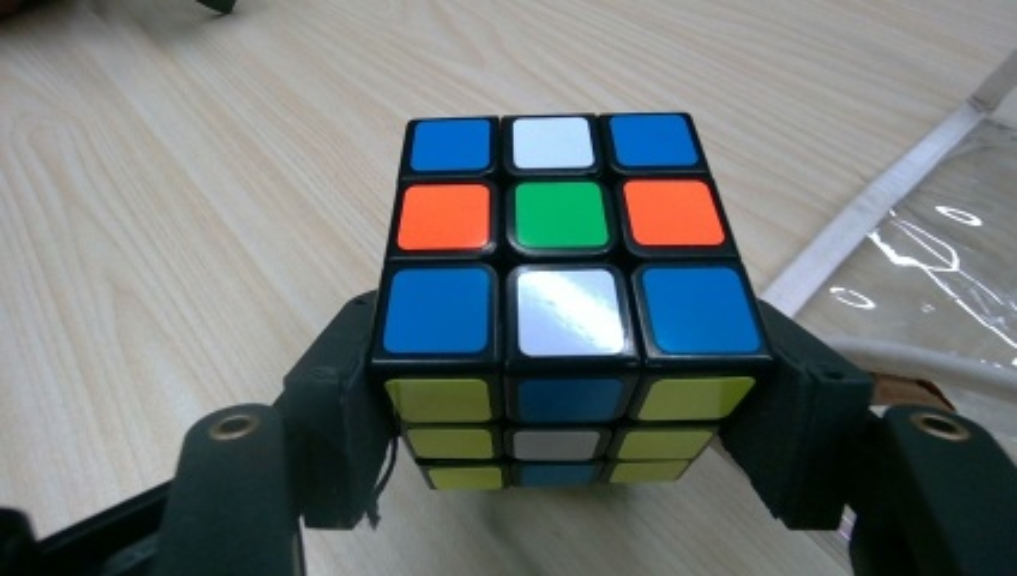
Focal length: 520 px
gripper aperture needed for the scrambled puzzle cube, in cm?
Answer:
roughly 5.2 cm
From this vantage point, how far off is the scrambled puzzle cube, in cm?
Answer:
roughly 6.8 cm
